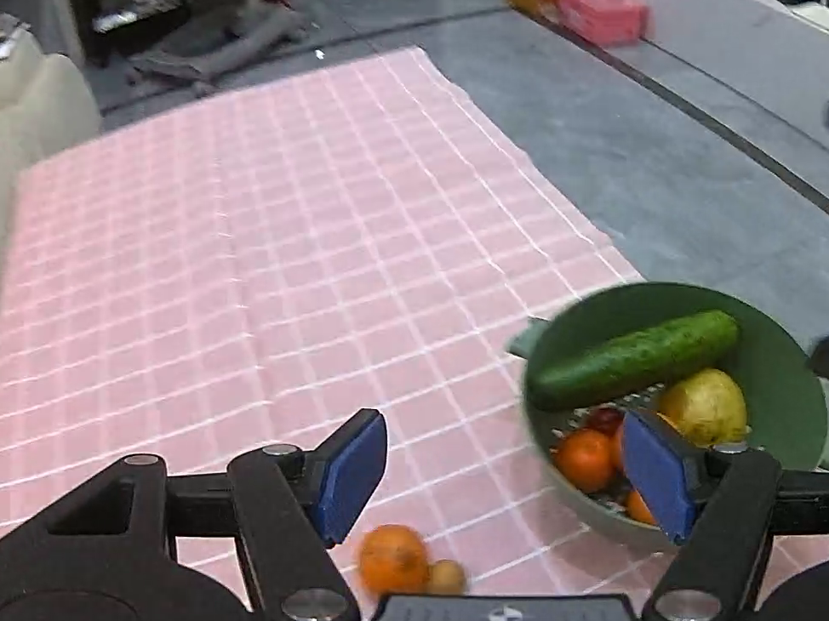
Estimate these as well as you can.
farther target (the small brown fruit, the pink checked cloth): the pink checked cloth
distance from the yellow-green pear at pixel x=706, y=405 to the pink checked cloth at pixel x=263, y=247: 0.44 metres
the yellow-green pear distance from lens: 0.39 metres
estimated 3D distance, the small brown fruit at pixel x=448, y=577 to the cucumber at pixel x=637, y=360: 0.18 metres
